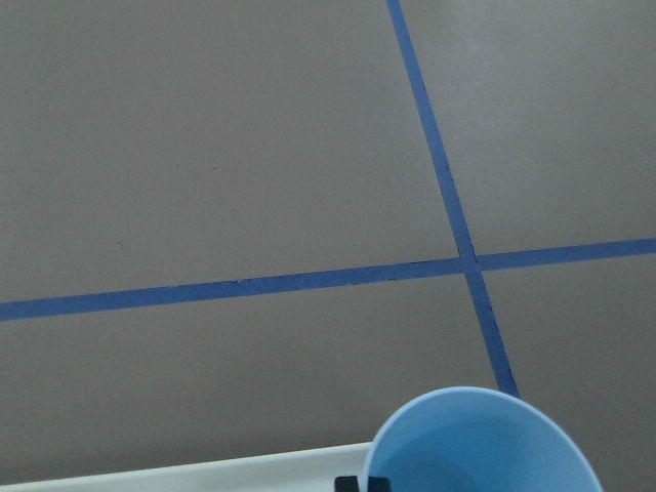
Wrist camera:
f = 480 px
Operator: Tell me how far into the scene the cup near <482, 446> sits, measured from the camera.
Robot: approx. 19.4 cm
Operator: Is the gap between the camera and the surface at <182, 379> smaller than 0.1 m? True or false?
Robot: false
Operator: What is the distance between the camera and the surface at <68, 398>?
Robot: approx. 22.7 cm
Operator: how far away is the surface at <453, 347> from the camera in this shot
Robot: approx. 25.3 cm
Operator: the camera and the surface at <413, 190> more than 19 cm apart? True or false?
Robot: true
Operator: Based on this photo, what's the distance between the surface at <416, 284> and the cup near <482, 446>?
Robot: approx. 9.7 cm
